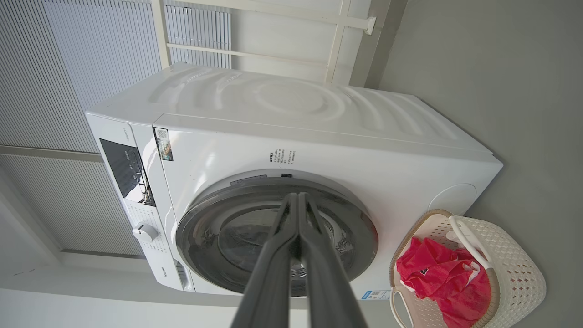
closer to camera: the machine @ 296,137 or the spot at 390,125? machine @ 296,137
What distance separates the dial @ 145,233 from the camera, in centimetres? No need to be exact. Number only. 52
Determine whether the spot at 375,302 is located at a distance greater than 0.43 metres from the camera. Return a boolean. true
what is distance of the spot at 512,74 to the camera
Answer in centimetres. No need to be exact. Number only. 44
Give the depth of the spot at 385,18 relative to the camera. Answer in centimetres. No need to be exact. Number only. 93
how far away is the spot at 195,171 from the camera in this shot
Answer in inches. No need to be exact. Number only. 17
